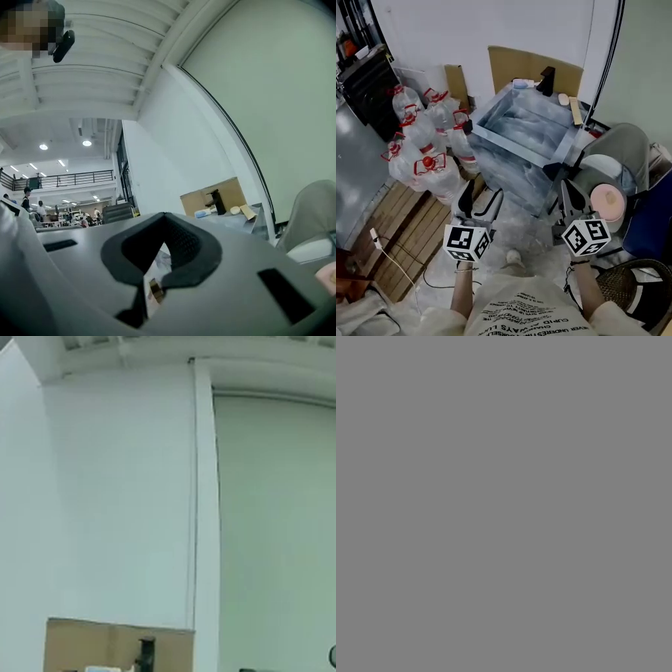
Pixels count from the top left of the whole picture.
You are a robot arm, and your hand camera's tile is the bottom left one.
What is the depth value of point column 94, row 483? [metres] Close to 1.109 m.
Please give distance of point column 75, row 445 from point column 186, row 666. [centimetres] Roughly 124.7 cm in a straight line.
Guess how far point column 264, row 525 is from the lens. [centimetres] Close to 112.4 cm.
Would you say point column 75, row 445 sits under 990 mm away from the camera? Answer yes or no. no
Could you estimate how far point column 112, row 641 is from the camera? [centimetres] 70.8 cm.
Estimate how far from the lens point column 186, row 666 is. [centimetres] 63.8 cm.
